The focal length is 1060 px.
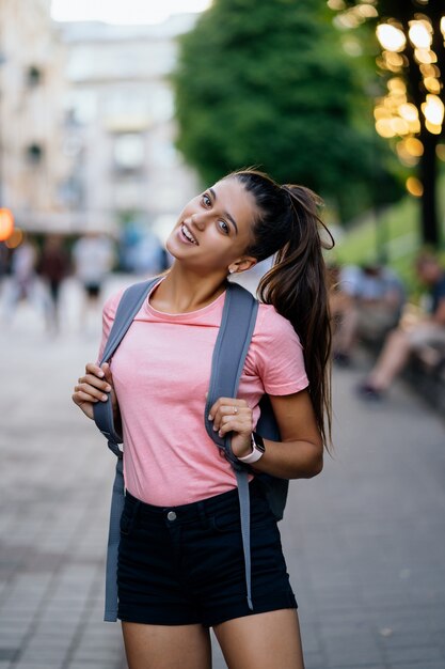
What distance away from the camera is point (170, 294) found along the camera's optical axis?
271 cm

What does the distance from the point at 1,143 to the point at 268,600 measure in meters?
47.2

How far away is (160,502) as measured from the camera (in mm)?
2602

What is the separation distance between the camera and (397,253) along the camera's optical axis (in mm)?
35875

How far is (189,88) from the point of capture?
41.0 m

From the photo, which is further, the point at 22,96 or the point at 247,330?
the point at 22,96

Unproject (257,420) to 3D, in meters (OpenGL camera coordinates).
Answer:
(0.09, -0.22, -2.70)

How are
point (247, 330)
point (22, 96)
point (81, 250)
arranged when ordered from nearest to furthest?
point (247, 330) < point (81, 250) < point (22, 96)

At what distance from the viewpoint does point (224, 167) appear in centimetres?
4097

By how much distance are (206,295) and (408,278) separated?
20.7 meters

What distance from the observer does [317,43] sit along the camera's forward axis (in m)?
39.1

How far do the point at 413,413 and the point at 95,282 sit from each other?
9682 millimetres

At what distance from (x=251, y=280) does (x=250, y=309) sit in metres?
35.8

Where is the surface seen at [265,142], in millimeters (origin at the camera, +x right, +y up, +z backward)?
(1578, 7083, -39094)

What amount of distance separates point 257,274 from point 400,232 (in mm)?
7603

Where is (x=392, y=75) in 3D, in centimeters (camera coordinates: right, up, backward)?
(222, 339, -1386)

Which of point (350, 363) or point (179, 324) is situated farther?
point (350, 363)

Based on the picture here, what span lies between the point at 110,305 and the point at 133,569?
68 cm

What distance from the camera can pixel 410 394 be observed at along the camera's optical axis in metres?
11.8

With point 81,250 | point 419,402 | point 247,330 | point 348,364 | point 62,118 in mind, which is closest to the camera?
point 247,330

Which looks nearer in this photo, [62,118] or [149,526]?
[149,526]

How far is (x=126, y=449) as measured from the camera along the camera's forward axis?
272cm

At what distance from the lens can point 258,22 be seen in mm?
39000
